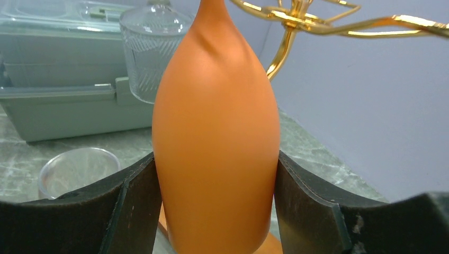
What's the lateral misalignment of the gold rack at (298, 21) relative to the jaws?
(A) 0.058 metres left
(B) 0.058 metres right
(B)
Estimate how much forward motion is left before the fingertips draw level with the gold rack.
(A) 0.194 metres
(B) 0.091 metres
(B)
